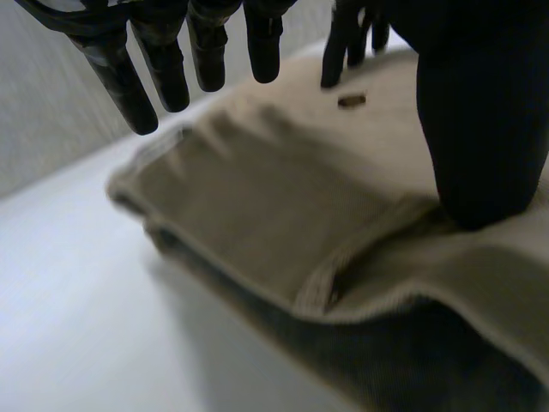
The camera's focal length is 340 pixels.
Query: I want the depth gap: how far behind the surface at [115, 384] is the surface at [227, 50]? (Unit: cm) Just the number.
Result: 42.0
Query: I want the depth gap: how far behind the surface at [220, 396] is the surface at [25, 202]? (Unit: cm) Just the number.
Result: 27.1
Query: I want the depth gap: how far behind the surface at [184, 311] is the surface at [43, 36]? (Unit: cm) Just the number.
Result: 21.1
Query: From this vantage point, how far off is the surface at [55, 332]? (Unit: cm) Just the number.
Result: 31.4
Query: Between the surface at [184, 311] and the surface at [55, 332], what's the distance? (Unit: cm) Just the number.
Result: 12.5
